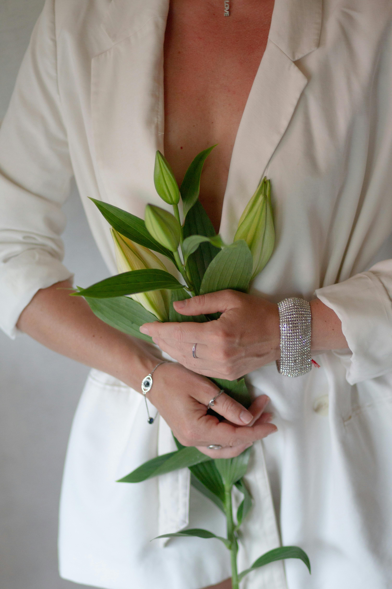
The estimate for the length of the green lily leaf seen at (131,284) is 3.0 inches.
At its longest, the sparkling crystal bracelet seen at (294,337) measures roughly 2.6 inches.
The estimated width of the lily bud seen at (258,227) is 1.1 inches.
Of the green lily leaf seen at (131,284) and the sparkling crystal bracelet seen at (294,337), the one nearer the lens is the green lily leaf.
